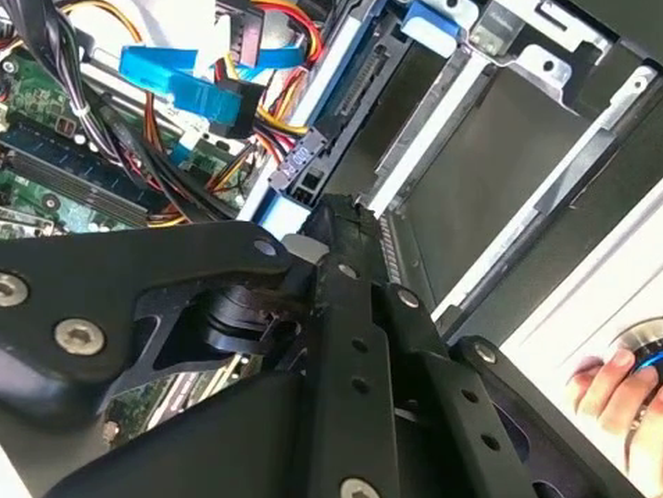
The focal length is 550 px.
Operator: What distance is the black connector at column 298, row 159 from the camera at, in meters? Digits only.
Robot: 0.153
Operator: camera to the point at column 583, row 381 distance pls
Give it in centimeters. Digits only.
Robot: 43.1
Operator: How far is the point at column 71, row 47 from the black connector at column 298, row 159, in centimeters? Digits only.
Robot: 15.0
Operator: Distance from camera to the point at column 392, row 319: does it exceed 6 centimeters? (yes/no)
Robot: Yes
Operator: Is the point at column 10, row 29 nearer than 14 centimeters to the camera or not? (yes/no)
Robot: No
